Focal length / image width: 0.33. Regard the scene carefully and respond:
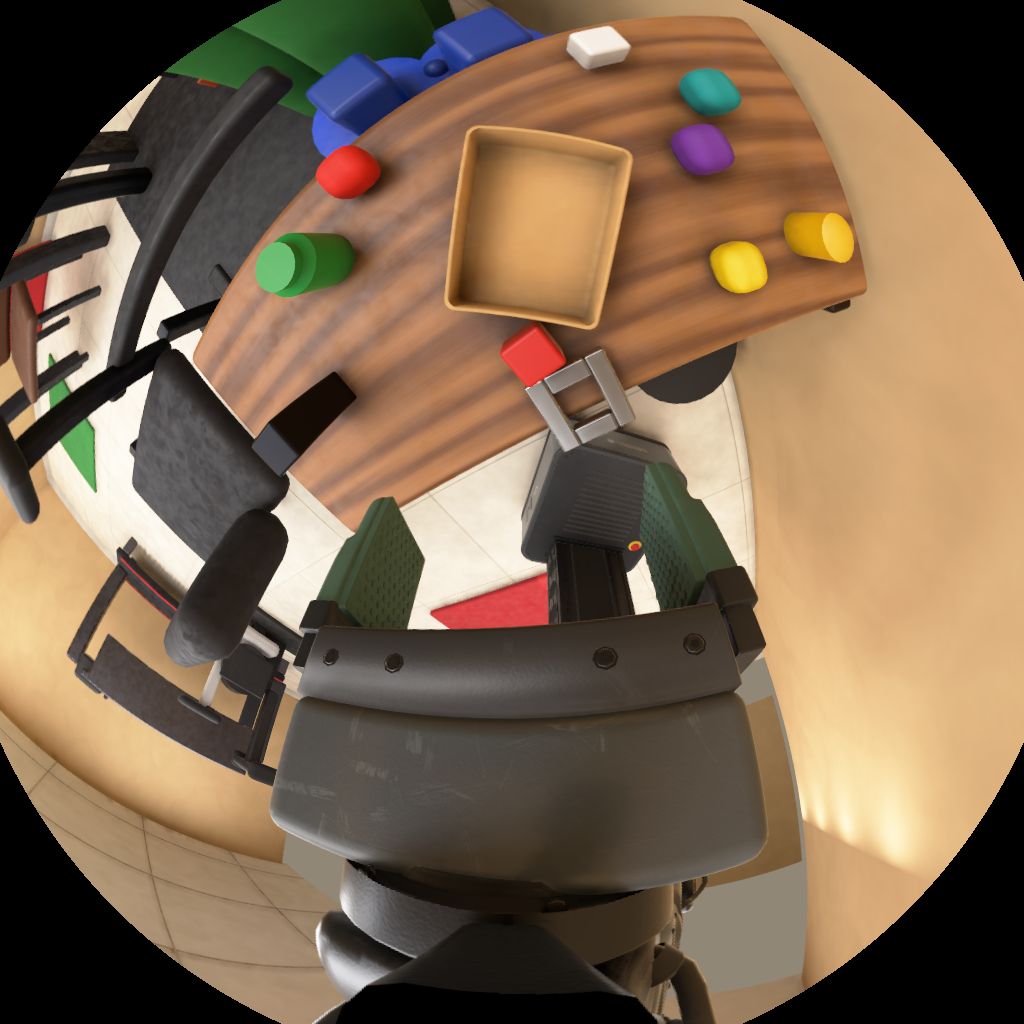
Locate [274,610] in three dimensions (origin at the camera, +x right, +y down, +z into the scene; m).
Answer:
(-1.940, 0.805, 2.211)

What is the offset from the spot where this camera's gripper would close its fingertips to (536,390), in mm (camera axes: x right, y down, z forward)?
(21, -124, 194)

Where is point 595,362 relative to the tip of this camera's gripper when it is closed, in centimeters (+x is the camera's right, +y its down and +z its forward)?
(7.8, -14.8, 17.0)

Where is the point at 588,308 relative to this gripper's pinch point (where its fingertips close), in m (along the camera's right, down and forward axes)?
(0.067, -0.192, 0.139)

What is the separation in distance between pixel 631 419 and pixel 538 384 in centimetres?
10.7

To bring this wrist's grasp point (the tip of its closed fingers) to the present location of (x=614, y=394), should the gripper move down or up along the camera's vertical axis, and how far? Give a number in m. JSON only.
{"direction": "up", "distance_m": 0.123}

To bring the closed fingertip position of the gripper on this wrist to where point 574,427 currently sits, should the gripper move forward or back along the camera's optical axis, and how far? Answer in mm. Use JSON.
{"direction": "forward", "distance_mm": 226}

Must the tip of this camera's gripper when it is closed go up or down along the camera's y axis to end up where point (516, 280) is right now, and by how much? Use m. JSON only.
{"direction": "up", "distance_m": 0.215}

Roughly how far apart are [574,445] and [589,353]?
105mm

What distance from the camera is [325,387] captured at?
30.0 cm

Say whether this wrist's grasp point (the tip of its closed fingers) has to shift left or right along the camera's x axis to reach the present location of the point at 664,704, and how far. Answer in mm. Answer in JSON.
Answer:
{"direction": "right", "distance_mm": 23}

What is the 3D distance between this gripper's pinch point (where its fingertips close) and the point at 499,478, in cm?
117.5

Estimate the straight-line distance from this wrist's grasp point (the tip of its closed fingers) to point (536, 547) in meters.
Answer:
1.056

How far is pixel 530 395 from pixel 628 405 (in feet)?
0.340

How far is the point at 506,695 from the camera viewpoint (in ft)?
0.182

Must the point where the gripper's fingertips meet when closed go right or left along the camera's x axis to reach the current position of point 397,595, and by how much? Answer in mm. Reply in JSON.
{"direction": "left", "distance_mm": 47}

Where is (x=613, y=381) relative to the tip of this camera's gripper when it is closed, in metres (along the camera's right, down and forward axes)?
(0.098, -0.133, 0.182)

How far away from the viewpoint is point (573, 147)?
154 millimetres

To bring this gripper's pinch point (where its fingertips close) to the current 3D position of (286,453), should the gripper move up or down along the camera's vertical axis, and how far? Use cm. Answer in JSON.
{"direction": "up", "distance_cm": 5.3}

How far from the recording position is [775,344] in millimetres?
574
